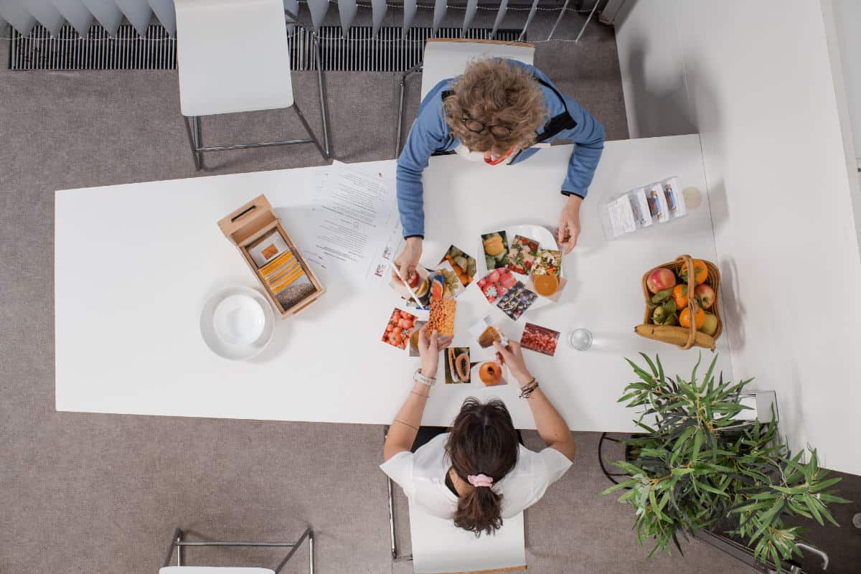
End to end, the plastic packaged item spans about 0.26 meters.
A straight line from the wicker fruit basket at (676, 331) to the white ceramic bowl at (237, 323) would be 1.29 meters long.
From the image, the width of the wicker fruit basket is estimated at 0.26 meters.
The real-world width of the white ceramic bowl at (237, 323) is close to 0.23 meters.
The estimated width of the white plate at (524, 279) is 0.29 meters.
The distance between the lens and the white plate at (524, 279) is 1.99 meters.
